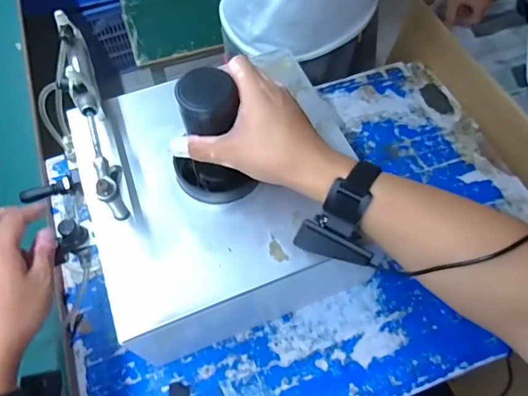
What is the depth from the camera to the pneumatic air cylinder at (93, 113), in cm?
47.8
